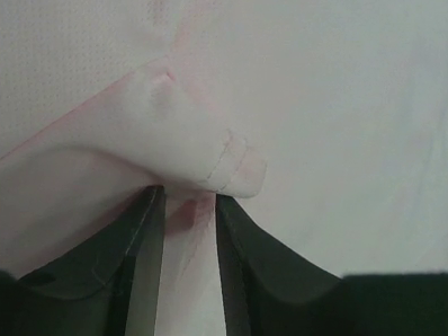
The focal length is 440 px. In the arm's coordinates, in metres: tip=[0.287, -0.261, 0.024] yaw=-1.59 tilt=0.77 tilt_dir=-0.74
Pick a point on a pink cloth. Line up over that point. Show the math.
Pink cloth: at (68, 41)
Going straight down, the gripper lands at: (182, 194)
Gap right in the picture ≈ -0.036 m
Gap up in the picture ≈ 0.053 m
Picture right, in the arm's axes = (cos(yaw), sin(yaw)) = (cos(-1.59), sin(-1.59)) = (-0.019, -1.000)
Picture up, in the arm's axes = (-sin(yaw), cos(yaw)) = (1.000, -0.019)
Move = gap right · picture right + gap up · picture up = -0.036 · (-0.019, -1.000) + 0.053 · (1.000, -0.019) = (0.054, 0.035) m
Goal = tip + move = (0.287, -0.261) + (0.054, 0.035) = (0.341, -0.226) m
Length of the move = √(0.054² + 0.035²) = 0.064 m
Lined up to begin with (within 0.02 m)? 0.064 ≥ 0.02, so no
